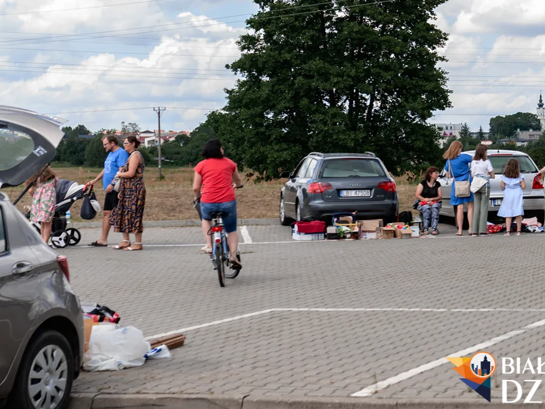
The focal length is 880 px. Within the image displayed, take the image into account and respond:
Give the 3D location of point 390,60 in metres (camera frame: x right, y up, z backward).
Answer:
(5.13, 6.26, -38.09)

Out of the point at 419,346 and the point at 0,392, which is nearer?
the point at 0,392

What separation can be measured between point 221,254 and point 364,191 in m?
6.96

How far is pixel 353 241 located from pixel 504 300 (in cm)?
719

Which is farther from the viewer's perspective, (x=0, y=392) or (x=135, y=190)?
(x=135, y=190)

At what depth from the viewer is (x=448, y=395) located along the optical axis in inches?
218

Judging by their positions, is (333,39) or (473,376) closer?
(473,376)

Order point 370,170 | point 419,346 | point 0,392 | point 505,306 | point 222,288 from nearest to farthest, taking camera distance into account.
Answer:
1. point 0,392
2. point 419,346
3. point 505,306
4. point 222,288
5. point 370,170

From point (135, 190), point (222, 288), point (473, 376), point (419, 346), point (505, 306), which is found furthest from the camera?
point (135, 190)

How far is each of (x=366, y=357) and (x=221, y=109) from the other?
3616cm

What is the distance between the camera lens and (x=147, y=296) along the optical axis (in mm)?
10248

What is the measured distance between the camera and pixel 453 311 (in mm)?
8849

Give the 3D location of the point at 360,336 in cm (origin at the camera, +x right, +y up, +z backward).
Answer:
(76, -114, -761)

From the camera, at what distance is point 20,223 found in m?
5.52

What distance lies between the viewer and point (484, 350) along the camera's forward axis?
6898 millimetres

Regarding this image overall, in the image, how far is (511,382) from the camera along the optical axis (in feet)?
19.2

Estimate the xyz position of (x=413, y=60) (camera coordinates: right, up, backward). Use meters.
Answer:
(6.23, 6.35, -38.60)

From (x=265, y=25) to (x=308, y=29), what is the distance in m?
2.17

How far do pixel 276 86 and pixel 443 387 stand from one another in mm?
33295

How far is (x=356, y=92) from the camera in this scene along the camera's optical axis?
39739 millimetres

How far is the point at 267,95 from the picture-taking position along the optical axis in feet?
125

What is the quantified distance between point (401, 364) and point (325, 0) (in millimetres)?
34028

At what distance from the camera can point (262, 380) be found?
606 centimetres
